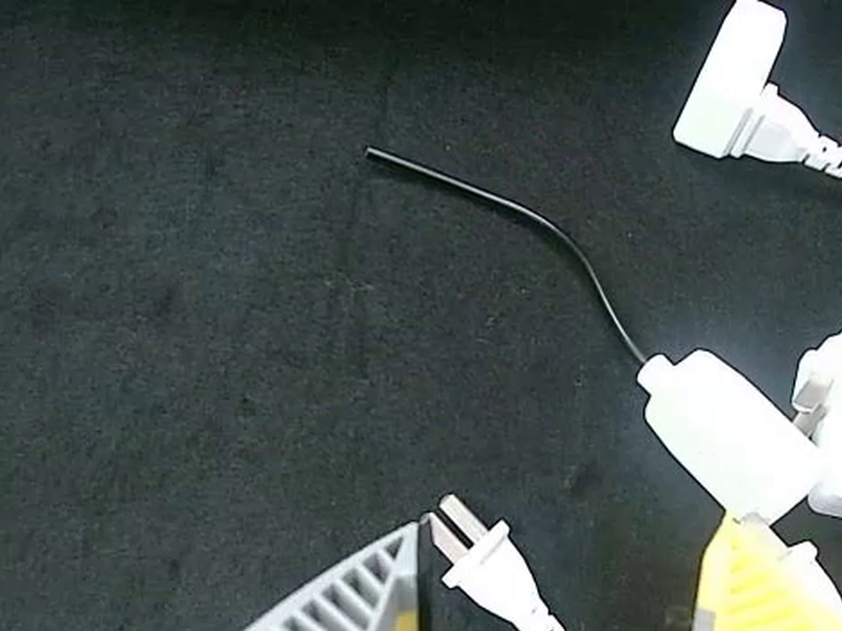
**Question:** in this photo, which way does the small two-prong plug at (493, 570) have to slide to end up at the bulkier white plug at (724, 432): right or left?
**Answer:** right

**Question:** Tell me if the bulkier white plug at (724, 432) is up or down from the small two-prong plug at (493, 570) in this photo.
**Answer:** up

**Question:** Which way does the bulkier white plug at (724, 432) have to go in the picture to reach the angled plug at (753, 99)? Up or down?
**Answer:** up

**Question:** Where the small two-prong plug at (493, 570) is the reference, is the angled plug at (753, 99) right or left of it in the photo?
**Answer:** right

